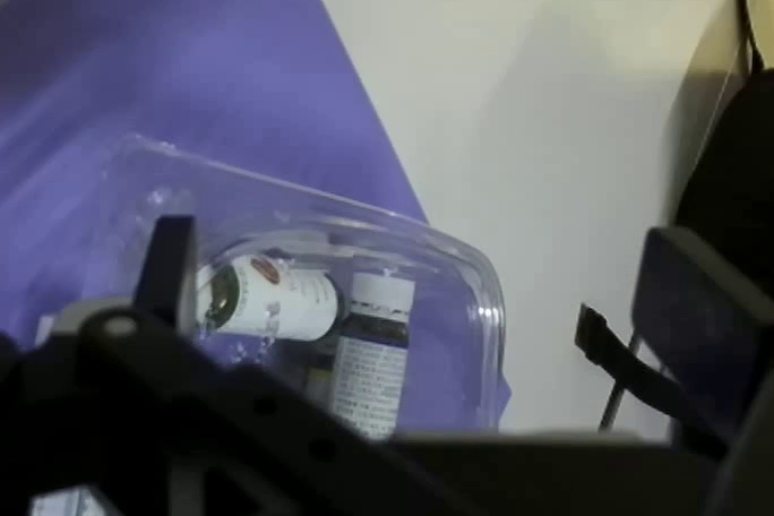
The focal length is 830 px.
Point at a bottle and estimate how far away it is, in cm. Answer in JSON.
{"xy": [265, 298], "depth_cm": 26.0}
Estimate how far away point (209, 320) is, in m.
0.25
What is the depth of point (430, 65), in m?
0.38
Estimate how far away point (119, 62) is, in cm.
24.9
